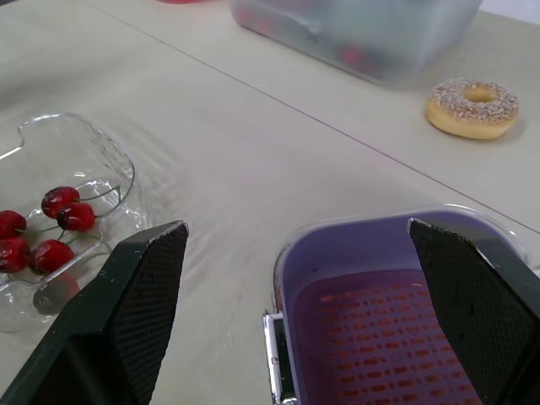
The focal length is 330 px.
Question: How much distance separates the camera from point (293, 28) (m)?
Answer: 0.450 m

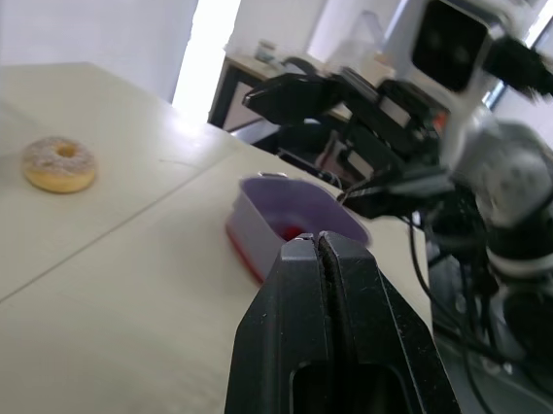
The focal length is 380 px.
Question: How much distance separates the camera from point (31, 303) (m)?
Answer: 0.307 m

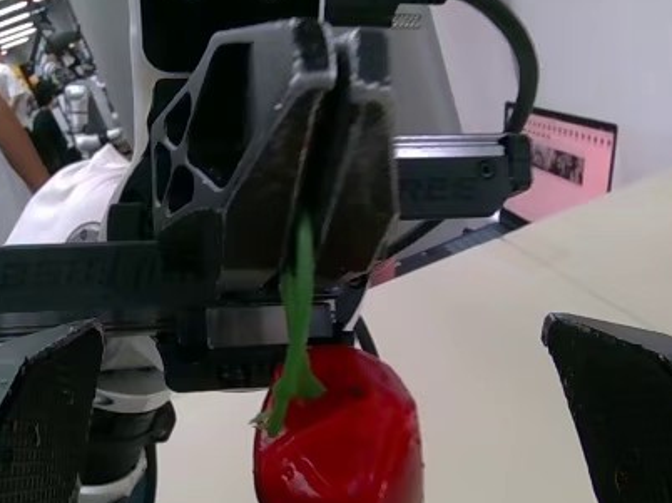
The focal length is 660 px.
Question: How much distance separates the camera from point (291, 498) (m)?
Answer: 0.088 m

